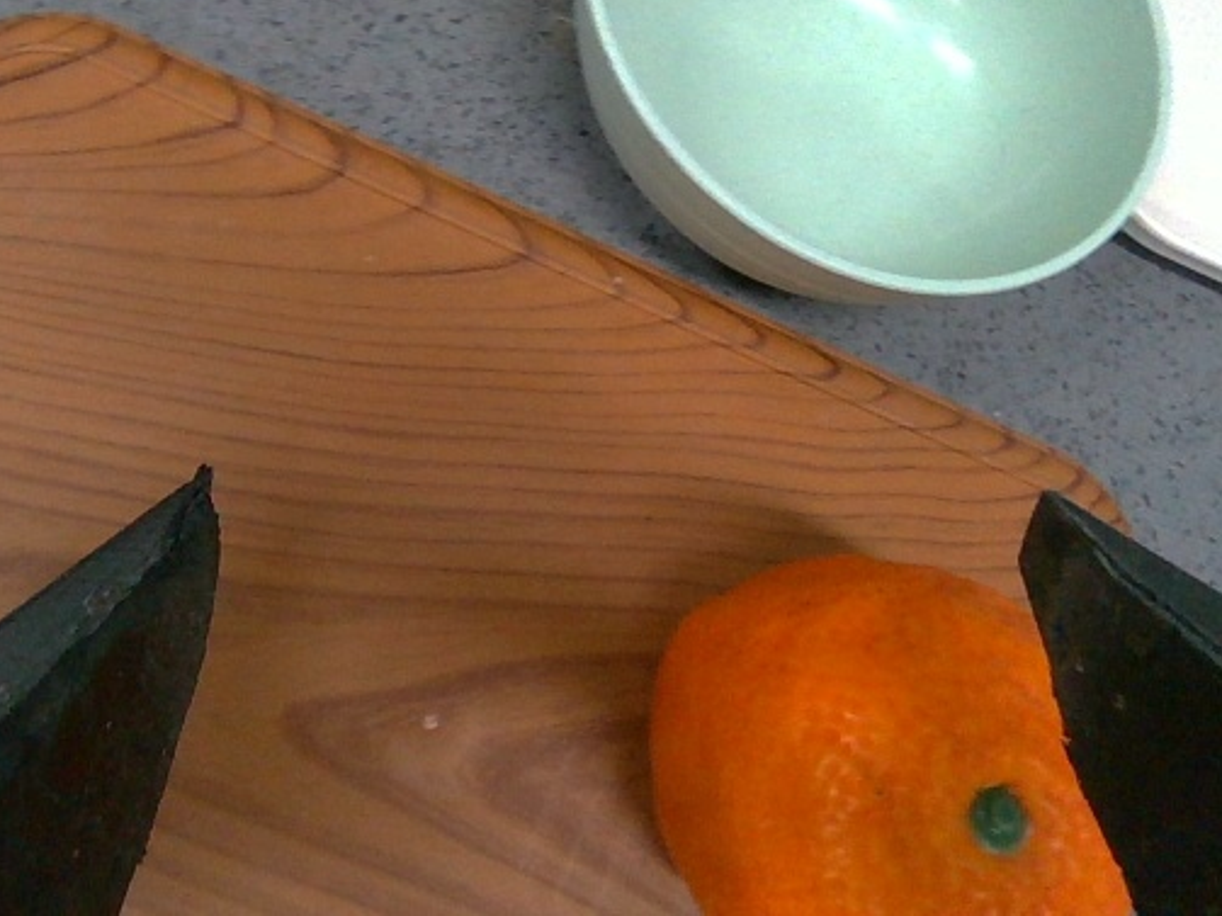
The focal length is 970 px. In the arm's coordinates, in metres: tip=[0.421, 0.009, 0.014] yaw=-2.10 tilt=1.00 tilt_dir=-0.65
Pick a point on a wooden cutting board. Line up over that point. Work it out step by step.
Wooden cutting board: pixel (95, 270)
Spot straight below the gripper: (469, 667)
Error right in the picture: about -0.083 m
Error up in the picture: about 0.073 m
Picture right, in the arm's axes = (cos(yaw), sin(yaw)) = (cos(-2.10), sin(-2.10)) = (-0.505, -0.863)
Picture up, in the arm's axes = (-sin(yaw), cos(yaw)) = (0.863, -0.505)
Move = error right * picture right + error up * picture up = -0.083 * (-0.505, -0.863) + 0.073 * (0.863, -0.505) = (0.105, 0.035) m
Goal = tip + move = (0.421, 0.009) + (0.105, 0.035) = (0.526, 0.044) m
Distance to move = sqrt(0.105^2 + 0.035^2) = 0.111 m
Lined up before the move (within 0.02 m)? 0.111 >= 0.02, so no
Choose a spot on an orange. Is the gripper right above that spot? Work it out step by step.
Orange: pixel (856, 732)
Spot straight below the gripper: (469, 667)
Error right in the picture: about 0.045 m
Error up in the picture: about -0.016 m
Picture right, in the arm's axes = (cos(yaw), sin(yaw)) = (cos(-2.10), sin(-2.10)) = (-0.505, -0.863)
Picture up, in the arm's axes = (-sin(yaw), cos(yaw)) = (0.863, -0.505)
Move = error right * picture right + error up * picture up = 0.045 * (-0.505, -0.863) + (-0.016) * (0.863, -0.505) = (-0.037, -0.031) m
Goal = tip + move = (0.421, 0.009) + (-0.037, -0.031) = (0.384, -0.022) m
Distance to move = sqrt((-0.037)^2 + (-0.031)^2) = 0.048 m
Lined up (within 0.02 m)? 0.048 >= 0.02, so no
